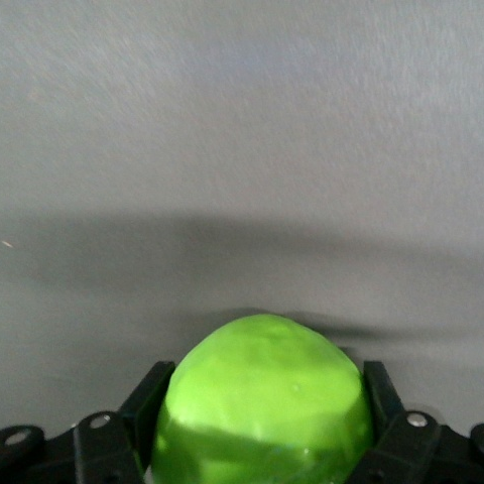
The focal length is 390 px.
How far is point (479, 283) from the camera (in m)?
0.161
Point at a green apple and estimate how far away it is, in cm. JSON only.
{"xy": [265, 403], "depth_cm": 10.9}
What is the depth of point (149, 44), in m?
0.148
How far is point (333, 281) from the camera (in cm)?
16.3
